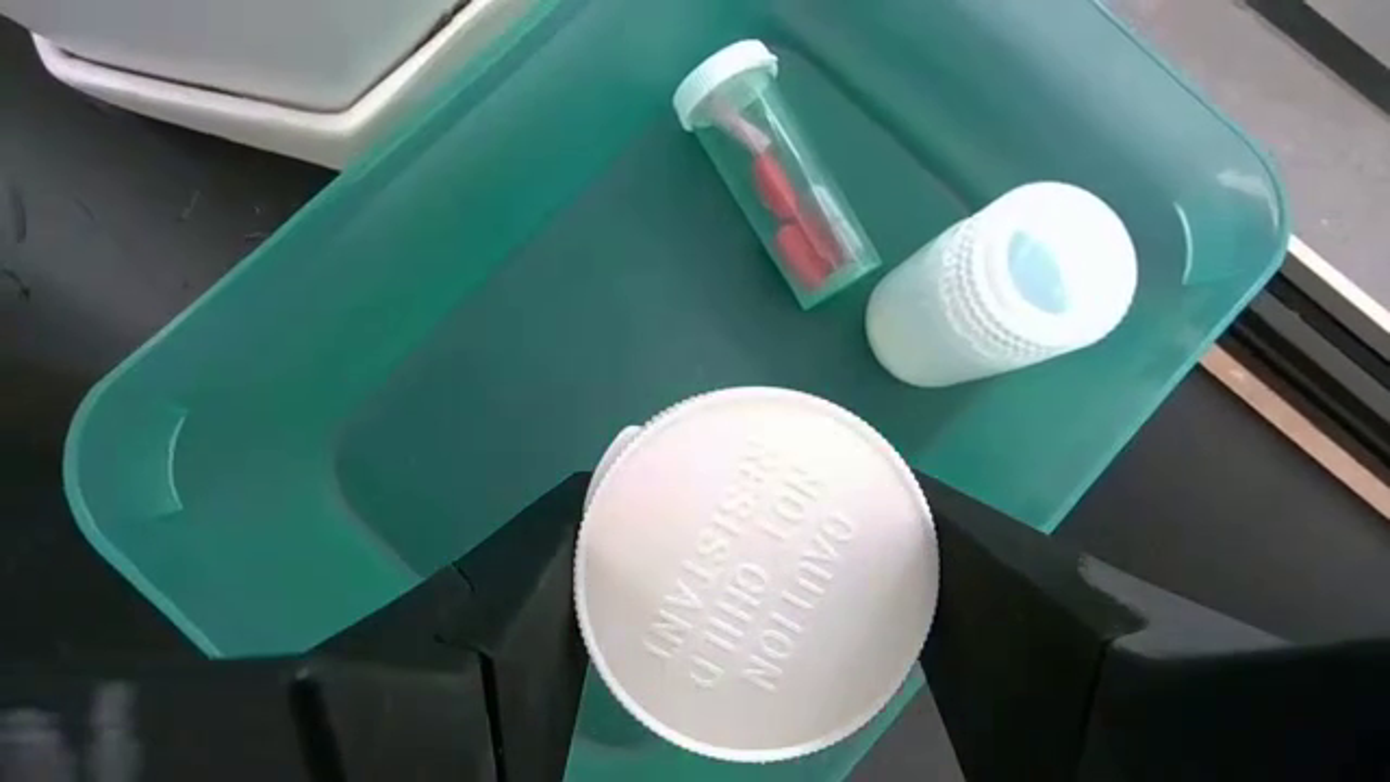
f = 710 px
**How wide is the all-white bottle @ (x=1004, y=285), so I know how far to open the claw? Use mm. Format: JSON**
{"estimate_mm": 31}

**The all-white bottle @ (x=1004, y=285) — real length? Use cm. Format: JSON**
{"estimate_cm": 6.1}

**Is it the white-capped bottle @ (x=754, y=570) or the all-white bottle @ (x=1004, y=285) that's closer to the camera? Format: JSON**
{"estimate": "white-capped bottle"}

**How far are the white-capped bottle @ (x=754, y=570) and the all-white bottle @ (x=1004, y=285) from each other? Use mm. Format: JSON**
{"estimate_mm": 76}

